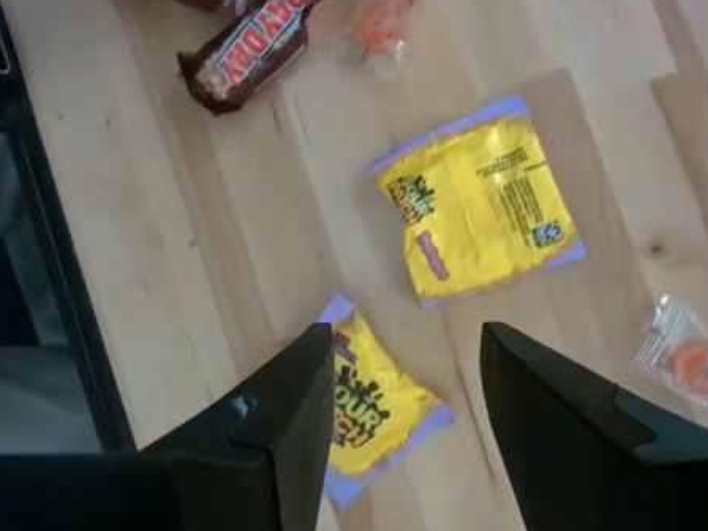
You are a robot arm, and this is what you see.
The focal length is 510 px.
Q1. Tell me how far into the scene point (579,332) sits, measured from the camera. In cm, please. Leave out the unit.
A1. 23

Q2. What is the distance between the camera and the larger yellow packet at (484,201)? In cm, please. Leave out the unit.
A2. 23

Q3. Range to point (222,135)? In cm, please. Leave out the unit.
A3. 27

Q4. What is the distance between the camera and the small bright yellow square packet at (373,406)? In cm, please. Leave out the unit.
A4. 24

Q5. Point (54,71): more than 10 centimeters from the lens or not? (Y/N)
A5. Y

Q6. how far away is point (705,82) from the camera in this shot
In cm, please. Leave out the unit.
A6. 22

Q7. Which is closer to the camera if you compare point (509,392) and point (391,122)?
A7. point (509,392)

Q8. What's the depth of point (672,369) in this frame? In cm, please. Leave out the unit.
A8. 23

